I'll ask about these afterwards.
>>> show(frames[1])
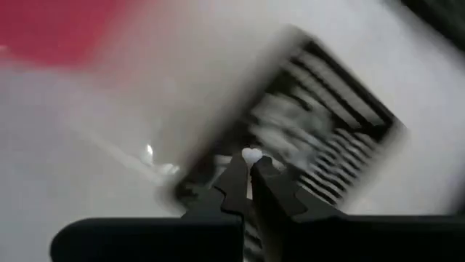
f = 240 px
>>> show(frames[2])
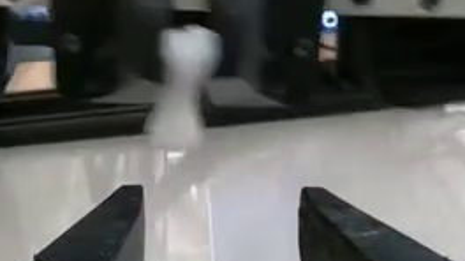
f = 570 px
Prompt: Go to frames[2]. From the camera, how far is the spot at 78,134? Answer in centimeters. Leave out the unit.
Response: 50.9

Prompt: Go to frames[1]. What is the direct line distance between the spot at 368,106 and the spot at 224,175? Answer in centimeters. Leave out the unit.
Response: 16.6

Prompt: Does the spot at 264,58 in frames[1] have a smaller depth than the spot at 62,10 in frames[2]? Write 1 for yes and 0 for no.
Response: 0

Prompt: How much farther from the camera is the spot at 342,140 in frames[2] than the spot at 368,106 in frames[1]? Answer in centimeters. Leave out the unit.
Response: 28.8

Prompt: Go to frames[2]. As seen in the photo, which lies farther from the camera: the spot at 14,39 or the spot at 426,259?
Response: spot at 14,39

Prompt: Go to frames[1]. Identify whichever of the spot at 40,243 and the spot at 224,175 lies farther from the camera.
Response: spot at 40,243

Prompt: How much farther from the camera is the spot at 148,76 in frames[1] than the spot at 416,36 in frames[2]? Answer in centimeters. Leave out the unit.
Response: 3.3

